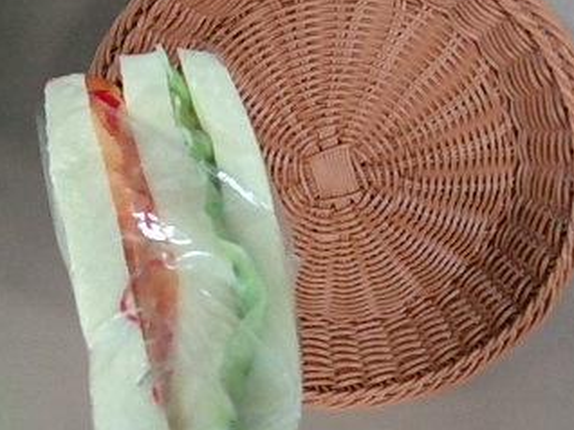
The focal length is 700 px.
(1) Seen from the camera, which is farther off, the surface at column 502, row 58 or the surface at column 15, row 136?
Solution: surface at column 15, row 136
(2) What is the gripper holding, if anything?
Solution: No gripper fingers are visible, but a wrapped sandwich is close to the camera and may be held.
(3) As seen in the photo, which lies farther from the camera: the wicker basket at pixel column 426, row 149 or the surface at column 127, row 356?
Solution: wicker basket at pixel column 426, row 149
(4) Compute the norm of the vector from the wicker basket at pixel column 426, row 149 to the surface at column 248, row 389. Answer in cm. Roughly is fine. Digits only.
Solution: 32
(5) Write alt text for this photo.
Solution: A sandwich in clear plastic wrap in front of a round brown wicker basket.
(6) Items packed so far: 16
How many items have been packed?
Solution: 16 items
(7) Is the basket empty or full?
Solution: Empty
